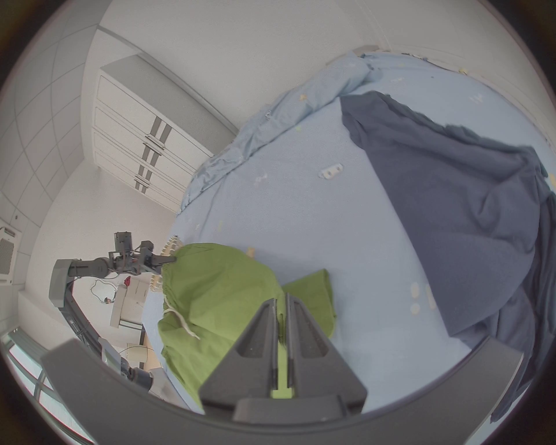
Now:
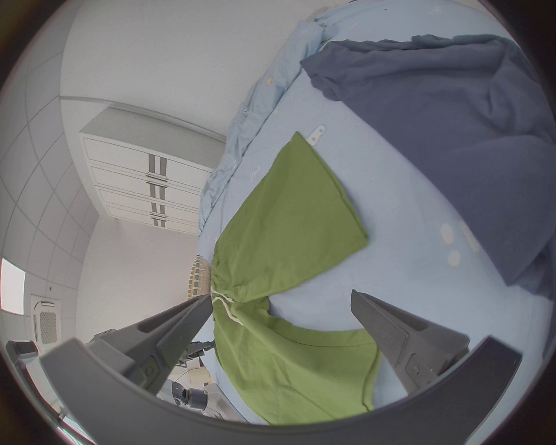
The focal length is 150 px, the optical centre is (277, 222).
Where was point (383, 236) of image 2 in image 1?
[364, 278]
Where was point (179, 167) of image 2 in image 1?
[180, 140]
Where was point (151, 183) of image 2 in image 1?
[147, 146]
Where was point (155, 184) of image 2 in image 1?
[151, 147]
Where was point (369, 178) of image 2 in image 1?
[366, 228]
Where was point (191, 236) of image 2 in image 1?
[168, 211]
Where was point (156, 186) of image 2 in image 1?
[151, 150]
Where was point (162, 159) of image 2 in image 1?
[167, 126]
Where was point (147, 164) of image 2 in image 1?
[151, 125]
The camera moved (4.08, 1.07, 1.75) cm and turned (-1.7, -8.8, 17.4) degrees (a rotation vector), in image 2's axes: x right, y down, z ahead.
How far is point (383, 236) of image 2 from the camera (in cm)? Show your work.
In image 1: (364, 278)
Lens distortion: too large to triangulate
Depth by eye ~ 12.1 cm
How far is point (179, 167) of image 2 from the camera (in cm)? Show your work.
In image 1: (180, 140)
Lens distortion: too large to triangulate
Depth by eye ~ 121.7 cm
